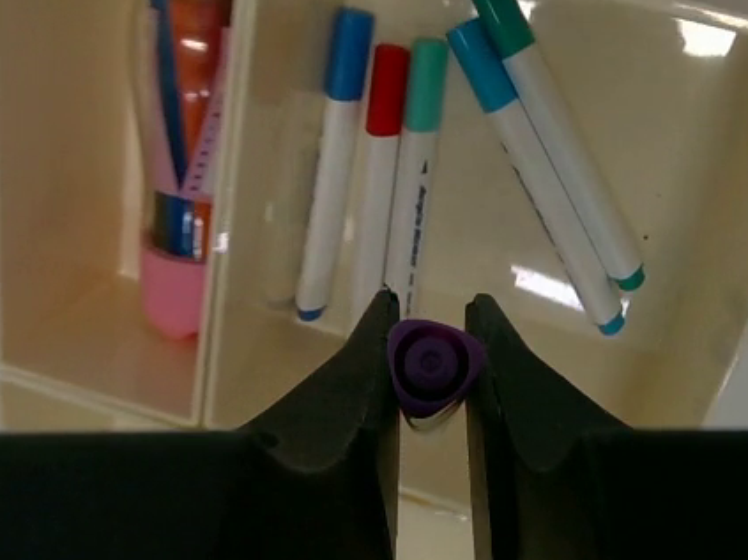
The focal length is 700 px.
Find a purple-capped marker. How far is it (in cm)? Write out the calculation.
Location: (437, 361)
Edges: (436, 322), (436, 414)
Size in the image = 414 - 322 = 92 px
True size ~ 1.4 cm
Distance from the camera = focal length * true size / size in the image = 700 * 1.4 / 92 = 10.7 cm
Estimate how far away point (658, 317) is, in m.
0.254
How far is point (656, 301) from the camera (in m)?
0.252
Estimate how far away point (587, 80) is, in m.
0.230
